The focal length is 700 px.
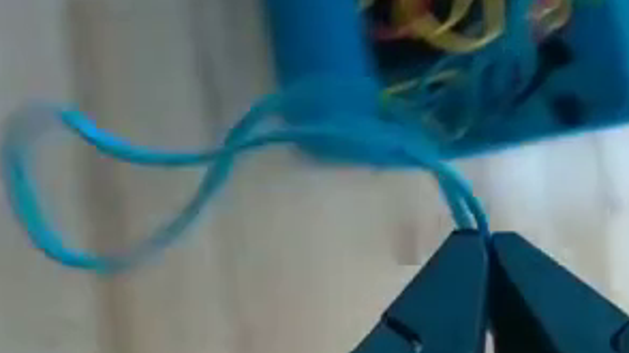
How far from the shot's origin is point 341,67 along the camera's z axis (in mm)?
224

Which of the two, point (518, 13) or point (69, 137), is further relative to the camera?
point (518, 13)

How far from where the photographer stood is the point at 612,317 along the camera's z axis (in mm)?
72

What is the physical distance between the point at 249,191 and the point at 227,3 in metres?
0.072

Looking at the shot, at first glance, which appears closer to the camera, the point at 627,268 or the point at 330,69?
the point at 330,69

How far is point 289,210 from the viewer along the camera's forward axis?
278 mm

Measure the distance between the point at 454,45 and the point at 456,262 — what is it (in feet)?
0.646

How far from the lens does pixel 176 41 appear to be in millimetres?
261

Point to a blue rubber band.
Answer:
[182, 165]

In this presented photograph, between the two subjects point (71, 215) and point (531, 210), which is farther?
point (531, 210)

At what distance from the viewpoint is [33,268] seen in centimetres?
23.1

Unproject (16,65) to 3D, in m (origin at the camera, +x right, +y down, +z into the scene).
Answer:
(-0.092, -0.035, 0.234)

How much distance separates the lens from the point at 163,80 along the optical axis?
25.7cm

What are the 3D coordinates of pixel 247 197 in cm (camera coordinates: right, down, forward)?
(-2.4, 0.8, 26.9)

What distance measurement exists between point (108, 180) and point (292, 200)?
68 mm

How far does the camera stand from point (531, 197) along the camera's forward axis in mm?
349

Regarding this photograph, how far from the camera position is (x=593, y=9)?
38.7 centimetres

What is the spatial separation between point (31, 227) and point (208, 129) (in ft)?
0.219
